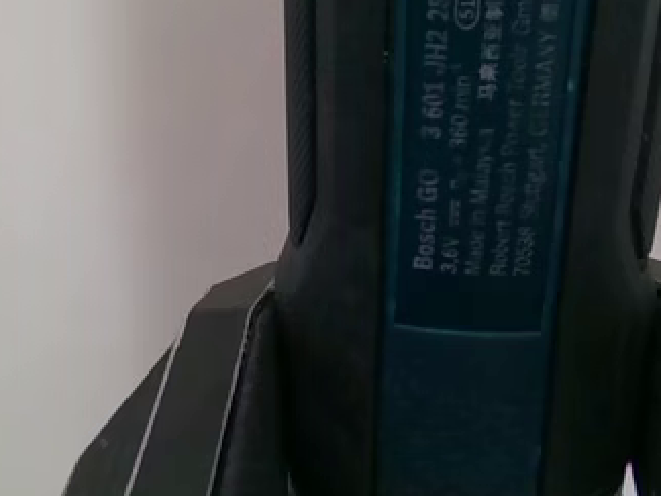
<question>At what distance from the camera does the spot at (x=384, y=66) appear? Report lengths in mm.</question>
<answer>I'd estimate 63 mm.</answer>
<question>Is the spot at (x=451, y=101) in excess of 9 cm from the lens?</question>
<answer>no</answer>
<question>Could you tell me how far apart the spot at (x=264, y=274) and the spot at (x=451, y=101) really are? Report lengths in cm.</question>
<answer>Roughly 3.4 cm in a straight line.</answer>
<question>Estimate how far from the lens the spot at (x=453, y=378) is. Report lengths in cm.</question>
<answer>It's about 7.0 cm away.</answer>
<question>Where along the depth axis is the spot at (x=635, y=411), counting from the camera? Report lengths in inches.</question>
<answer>The depth is 3.2 in.</answer>
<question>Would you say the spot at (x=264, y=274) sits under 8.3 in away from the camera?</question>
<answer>yes</answer>
